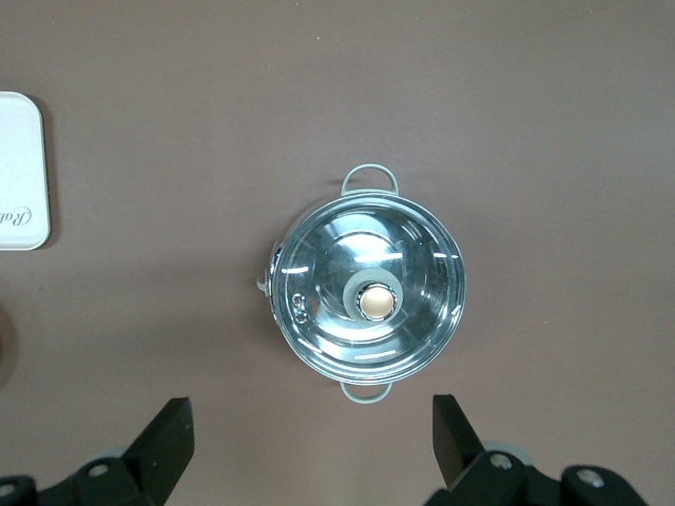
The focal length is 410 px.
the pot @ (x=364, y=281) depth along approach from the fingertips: 30.0 centimetres.
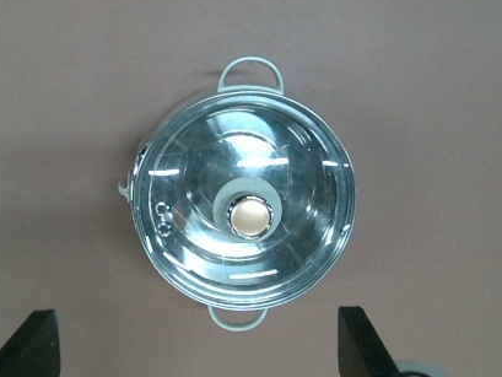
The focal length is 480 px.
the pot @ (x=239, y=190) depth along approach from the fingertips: 30.7 centimetres.
